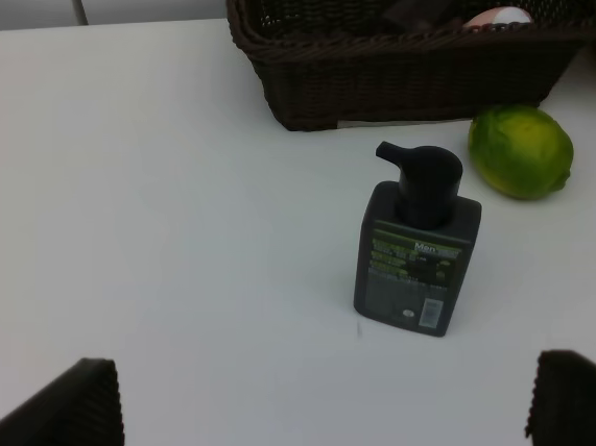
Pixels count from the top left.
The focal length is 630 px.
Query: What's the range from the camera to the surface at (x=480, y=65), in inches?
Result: 19.3 inches
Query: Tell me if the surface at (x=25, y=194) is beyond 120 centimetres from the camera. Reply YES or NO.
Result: NO
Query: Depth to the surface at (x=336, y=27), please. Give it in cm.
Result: 61.8 centimetres
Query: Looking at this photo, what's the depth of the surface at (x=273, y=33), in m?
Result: 0.600 metres
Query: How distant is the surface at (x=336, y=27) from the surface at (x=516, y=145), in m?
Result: 0.241 metres
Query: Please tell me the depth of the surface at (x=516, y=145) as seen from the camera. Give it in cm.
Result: 45.9 centimetres
